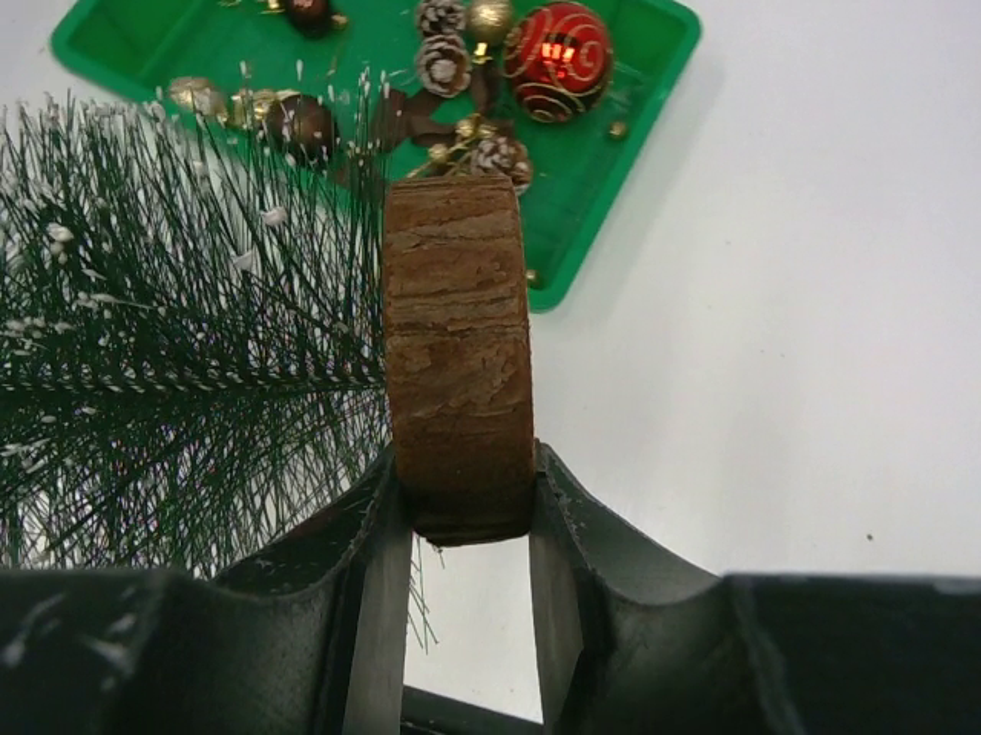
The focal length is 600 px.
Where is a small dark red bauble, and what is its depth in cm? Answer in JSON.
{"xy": [560, 49], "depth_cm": 39.5}
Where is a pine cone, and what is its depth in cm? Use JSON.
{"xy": [440, 60], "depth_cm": 42.4}
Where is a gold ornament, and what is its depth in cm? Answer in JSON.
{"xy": [492, 31], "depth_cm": 44.2}
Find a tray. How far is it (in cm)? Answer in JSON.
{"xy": [131, 46], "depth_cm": 42.8}
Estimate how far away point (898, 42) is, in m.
0.491
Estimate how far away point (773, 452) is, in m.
0.417
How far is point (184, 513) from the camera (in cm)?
15.5
